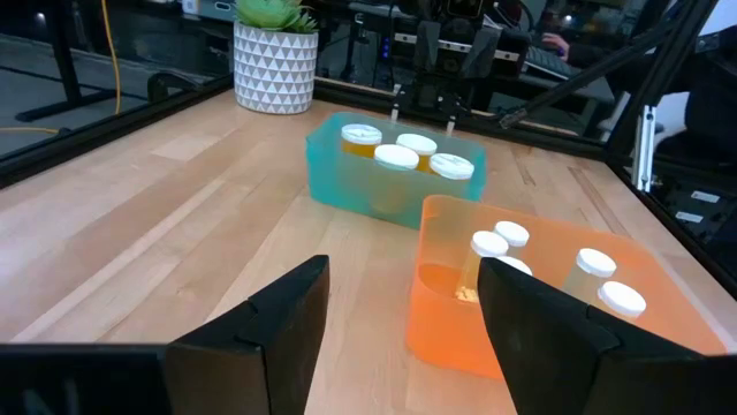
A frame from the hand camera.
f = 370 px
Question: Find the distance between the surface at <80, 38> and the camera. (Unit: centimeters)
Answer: roughly 305.4cm

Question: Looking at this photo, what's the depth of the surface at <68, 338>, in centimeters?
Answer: roughly 22.3cm

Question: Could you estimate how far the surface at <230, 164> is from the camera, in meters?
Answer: roughly 0.446m

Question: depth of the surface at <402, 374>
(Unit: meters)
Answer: roughly 0.243m

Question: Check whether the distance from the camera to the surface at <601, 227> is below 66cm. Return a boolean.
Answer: true

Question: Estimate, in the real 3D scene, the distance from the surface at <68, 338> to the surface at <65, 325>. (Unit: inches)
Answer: roughly 0.3in

